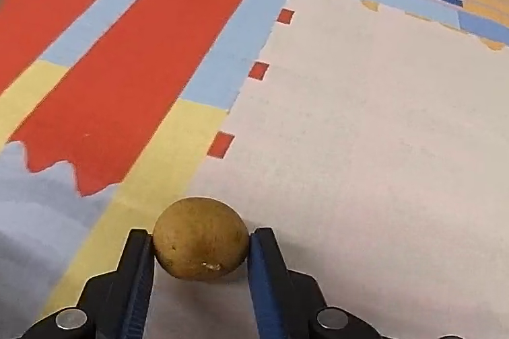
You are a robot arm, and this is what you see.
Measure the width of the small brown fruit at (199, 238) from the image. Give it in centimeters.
2.7 cm wide.
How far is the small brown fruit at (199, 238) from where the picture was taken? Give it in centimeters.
Approximately 10.9 cm.
